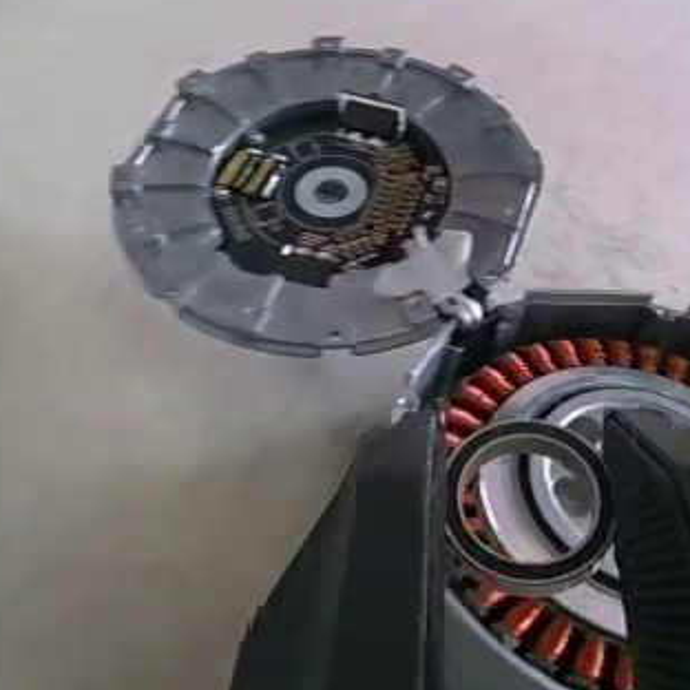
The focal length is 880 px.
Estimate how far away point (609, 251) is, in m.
0.23
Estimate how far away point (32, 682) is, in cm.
13.8
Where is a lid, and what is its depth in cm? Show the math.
Location: (321, 197)
Edge pixels: (127, 159), (521, 238)
Size in the image = sqrt((521 - 127)^2 + (238 - 159)^2) = 402 px
Actual size ≈ 8.7 cm
Depth = focal length * actual size / size in the image = 880 * 8.7 / 402 = 19.0 cm
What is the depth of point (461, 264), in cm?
17.5
